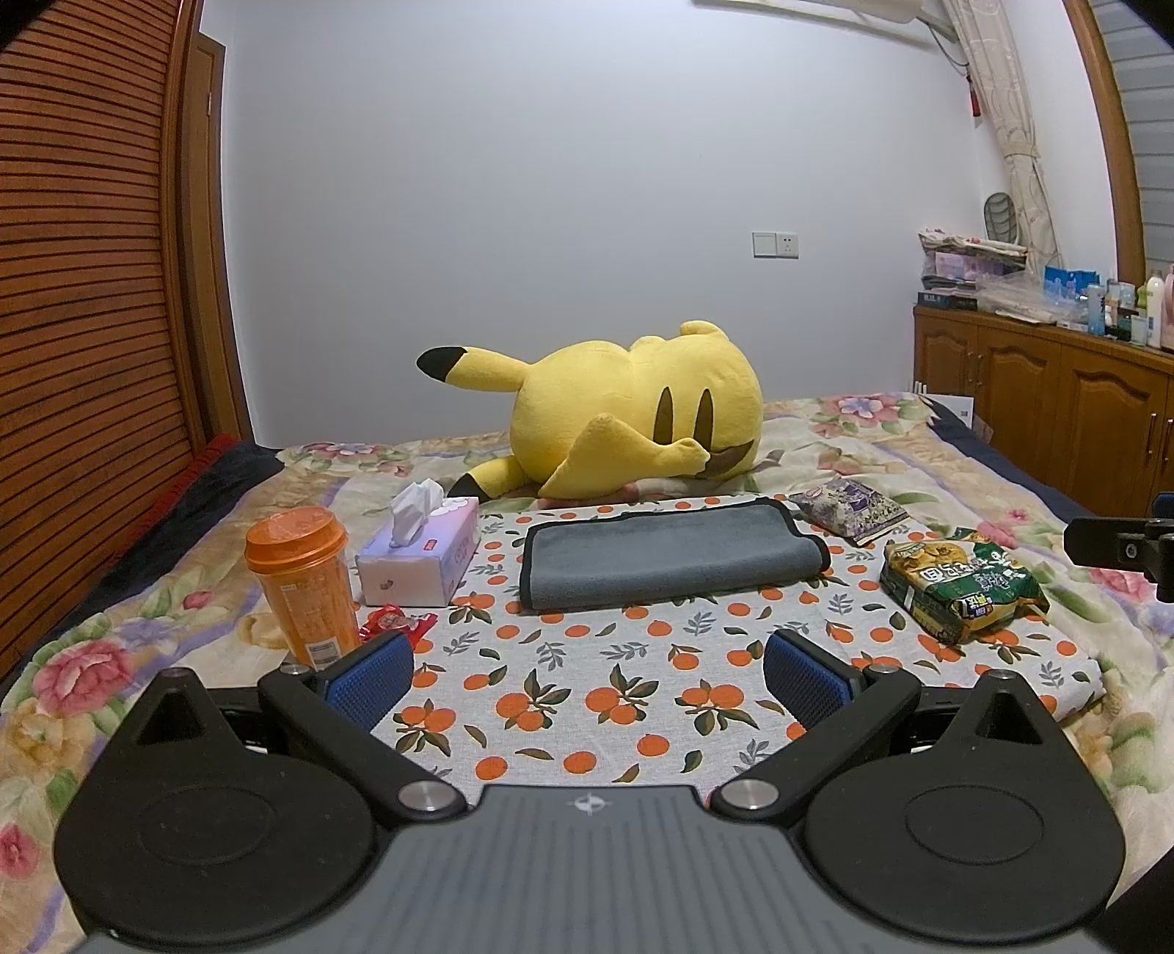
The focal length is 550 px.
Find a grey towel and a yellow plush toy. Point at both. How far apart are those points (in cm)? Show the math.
Grey towel: at (633, 558), depth ≈ 54.8 cm
Yellow plush toy: at (601, 419), depth ≈ 68.9 cm
Difference in the image plane ≈ 16.6 cm
Depth difference = 68.9 - 54.8 = 14.1 cm
Distance = √(difference in the image plane² + depth difference²) = √(16.6² + 14.1²) = 21.8 cm
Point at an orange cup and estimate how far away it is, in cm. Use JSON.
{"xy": [295, 548], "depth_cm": 34.5}
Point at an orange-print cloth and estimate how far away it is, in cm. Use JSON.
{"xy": [654, 693], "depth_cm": 38.0}
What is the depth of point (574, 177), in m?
1.58
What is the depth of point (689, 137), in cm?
153.5
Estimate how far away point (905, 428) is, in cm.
100.2
